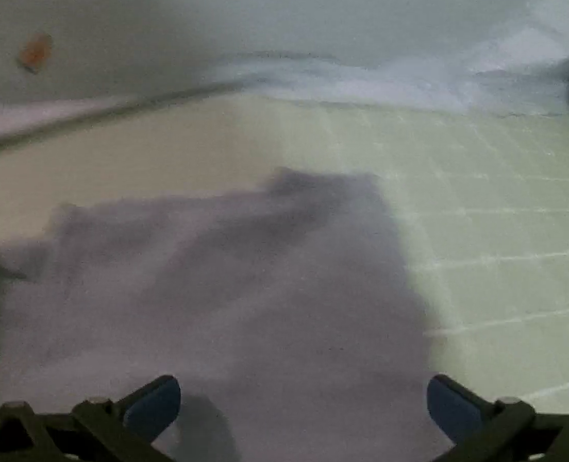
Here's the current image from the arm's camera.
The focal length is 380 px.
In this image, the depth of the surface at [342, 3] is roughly 34 cm.
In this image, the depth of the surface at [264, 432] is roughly 14 cm.
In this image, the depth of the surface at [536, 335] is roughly 17 cm.
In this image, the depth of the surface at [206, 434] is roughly 14 cm.
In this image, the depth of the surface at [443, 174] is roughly 28 cm.
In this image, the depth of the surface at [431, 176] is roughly 28 cm.
